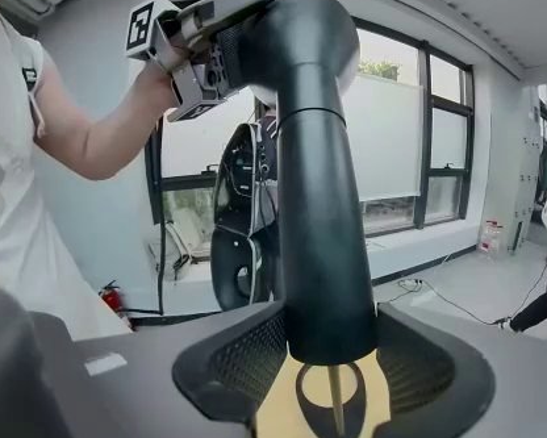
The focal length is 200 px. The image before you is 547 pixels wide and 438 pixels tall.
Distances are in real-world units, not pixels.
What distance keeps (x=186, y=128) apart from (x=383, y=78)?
1.841 metres

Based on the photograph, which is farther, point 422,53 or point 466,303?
point 422,53

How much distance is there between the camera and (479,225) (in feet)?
5.380

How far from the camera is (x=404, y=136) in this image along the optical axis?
1640 mm

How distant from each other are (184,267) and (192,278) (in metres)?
0.097

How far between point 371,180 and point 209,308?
1.827 meters

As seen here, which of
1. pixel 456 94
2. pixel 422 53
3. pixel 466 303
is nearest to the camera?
pixel 466 303

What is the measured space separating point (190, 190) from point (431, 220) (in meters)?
2.658

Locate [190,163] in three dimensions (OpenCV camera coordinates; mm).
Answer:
(-679, -427, 1585)

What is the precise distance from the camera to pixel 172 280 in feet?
4.921

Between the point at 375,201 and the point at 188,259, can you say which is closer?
the point at 188,259

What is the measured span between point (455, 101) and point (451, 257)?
1.953m

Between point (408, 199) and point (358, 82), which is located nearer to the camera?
point (358, 82)

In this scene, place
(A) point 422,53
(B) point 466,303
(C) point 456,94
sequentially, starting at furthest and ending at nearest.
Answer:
1. (C) point 456,94
2. (A) point 422,53
3. (B) point 466,303

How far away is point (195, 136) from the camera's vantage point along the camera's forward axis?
1528 millimetres

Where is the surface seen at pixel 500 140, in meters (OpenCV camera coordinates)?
(2.535, -0.926, 1.217)

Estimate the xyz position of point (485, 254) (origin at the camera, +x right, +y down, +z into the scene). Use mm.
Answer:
(2501, 494, 1508)

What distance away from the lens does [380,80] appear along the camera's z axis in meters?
1.471

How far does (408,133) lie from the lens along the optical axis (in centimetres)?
163.1

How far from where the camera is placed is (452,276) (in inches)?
56.78

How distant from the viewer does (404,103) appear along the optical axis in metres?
1.540

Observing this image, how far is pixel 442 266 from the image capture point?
64.82 inches

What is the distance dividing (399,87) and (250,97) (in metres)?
1.476
